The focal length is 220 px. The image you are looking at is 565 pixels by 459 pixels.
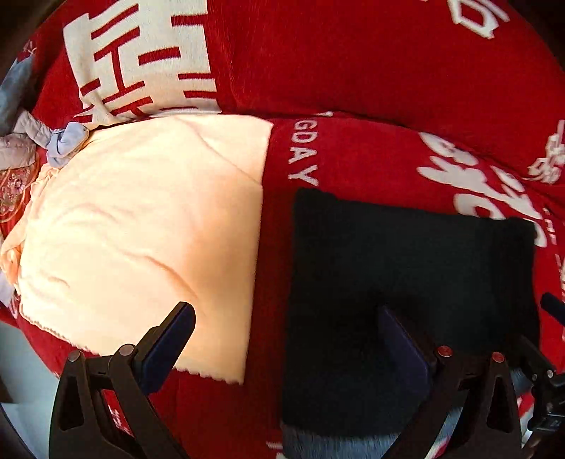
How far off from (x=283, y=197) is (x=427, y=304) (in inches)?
6.58

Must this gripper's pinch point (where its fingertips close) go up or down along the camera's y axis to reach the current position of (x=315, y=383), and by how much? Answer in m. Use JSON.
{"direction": "down", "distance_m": 0.053}

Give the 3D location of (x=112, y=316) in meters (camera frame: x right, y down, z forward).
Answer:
(-0.184, 0.082, 0.171)

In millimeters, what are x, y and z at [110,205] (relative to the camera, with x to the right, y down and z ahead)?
(-226, -45, 216)

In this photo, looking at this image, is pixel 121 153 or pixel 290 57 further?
pixel 121 153

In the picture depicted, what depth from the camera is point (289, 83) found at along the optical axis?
0.240 metres

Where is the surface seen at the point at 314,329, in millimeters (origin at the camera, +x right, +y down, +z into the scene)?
(19, 54, 124)

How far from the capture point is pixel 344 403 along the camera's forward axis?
104 mm

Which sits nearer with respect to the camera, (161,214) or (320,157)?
(161,214)

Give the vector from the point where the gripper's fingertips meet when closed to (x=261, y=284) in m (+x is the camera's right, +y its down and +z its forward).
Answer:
(-0.019, 0.003, 0.054)

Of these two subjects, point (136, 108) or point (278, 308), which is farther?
point (136, 108)

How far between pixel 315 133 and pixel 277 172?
0.288 feet

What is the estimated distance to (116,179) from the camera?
23.0cm

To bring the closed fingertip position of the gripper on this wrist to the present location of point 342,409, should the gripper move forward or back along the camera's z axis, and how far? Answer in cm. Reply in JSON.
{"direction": "back", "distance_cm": 2.8}

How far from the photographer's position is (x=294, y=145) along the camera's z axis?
26.2 cm

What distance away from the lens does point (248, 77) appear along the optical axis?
0.240 m

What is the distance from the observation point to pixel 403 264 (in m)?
0.124

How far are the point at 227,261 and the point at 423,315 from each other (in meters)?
0.165

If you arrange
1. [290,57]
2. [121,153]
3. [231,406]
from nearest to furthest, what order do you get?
[231,406] → [290,57] → [121,153]

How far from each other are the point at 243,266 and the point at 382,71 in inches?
11.12

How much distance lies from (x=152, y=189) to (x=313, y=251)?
20.9 centimetres

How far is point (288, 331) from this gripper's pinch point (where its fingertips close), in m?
0.026

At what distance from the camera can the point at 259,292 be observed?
7.14 inches

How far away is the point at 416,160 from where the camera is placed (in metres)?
0.242

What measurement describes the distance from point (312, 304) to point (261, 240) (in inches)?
3.61

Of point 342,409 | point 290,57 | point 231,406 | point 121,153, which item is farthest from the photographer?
point 121,153

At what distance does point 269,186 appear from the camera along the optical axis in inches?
9.15
